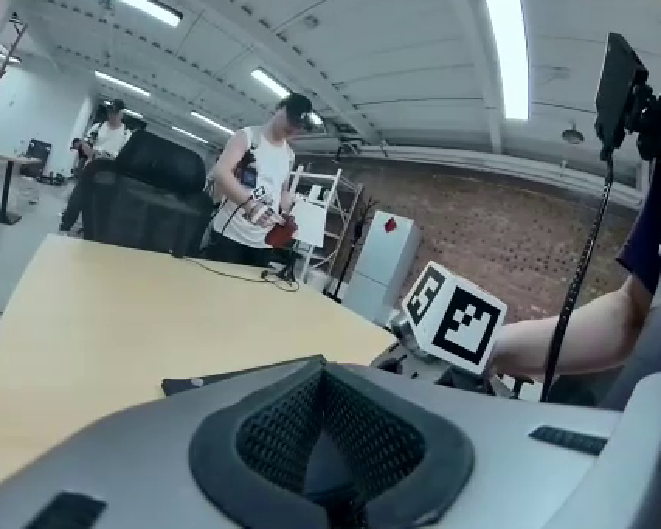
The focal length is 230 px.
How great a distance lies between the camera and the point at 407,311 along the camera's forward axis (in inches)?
9.54

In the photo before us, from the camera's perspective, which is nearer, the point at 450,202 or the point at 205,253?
the point at 205,253

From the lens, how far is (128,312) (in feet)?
1.169

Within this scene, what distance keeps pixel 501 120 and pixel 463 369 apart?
119.93 inches

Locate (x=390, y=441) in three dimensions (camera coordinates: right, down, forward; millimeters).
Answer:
(21, 60, 69)

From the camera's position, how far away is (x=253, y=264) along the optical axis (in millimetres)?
1207

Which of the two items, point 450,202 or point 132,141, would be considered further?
point 450,202

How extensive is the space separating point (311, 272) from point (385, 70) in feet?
9.565

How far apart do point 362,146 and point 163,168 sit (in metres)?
3.457

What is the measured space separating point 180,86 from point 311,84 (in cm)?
306.1

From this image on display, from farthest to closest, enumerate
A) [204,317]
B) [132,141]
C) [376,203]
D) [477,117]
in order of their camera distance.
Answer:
[376,203] > [477,117] > [132,141] > [204,317]

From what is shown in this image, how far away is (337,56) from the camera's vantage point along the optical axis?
79.87 inches

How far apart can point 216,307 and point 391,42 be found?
8.395 feet

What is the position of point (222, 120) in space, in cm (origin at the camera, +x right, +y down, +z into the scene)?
(-241.0, -323.2, 441.3)

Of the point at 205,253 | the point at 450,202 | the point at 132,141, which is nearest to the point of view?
the point at 132,141

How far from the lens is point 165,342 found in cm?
34.1

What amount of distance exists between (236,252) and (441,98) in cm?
271.5

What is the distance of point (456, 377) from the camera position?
0.175 metres

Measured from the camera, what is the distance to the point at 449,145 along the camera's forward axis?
10.089ft

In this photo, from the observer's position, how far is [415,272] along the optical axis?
3.162 meters

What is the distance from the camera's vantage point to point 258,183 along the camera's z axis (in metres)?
1.006

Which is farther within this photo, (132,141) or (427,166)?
(427,166)

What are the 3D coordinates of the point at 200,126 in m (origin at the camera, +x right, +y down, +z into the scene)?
(-2.964, -3.155, 4.424)
